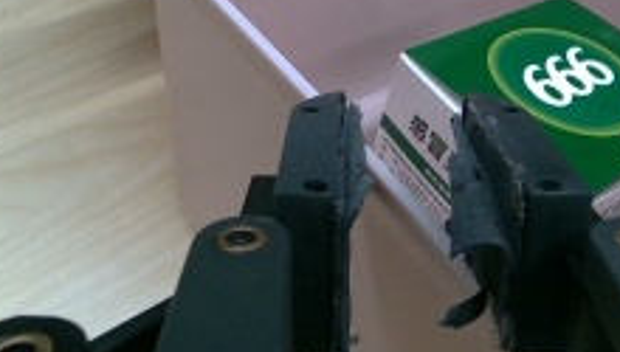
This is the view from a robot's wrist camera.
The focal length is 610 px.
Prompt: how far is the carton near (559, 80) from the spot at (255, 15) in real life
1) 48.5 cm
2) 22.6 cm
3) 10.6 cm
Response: 3

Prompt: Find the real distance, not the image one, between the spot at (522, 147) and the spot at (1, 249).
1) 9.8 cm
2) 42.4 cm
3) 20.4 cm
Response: 3

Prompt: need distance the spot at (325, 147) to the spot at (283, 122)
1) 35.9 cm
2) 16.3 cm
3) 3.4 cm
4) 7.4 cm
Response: 3

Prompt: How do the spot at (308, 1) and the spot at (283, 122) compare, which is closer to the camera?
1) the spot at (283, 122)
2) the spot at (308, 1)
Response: 1

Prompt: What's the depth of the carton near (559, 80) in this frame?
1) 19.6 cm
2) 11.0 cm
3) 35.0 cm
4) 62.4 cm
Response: 1

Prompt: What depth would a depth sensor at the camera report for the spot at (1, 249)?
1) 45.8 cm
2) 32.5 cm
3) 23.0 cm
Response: 3

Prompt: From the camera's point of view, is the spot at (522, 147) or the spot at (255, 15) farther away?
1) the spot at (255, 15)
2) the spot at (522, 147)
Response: 1

